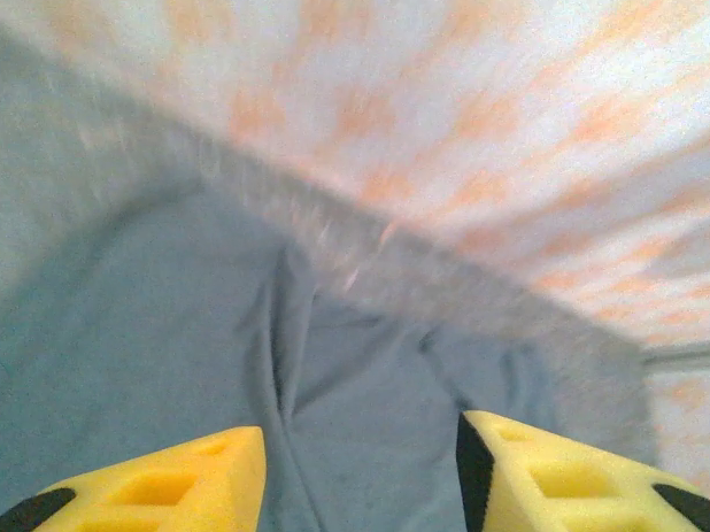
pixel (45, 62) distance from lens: 0.33 metres
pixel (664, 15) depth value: 0.27 metres
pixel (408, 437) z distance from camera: 0.42 metres
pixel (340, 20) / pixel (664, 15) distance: 0.20 metres
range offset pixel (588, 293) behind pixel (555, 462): 0.54 metres
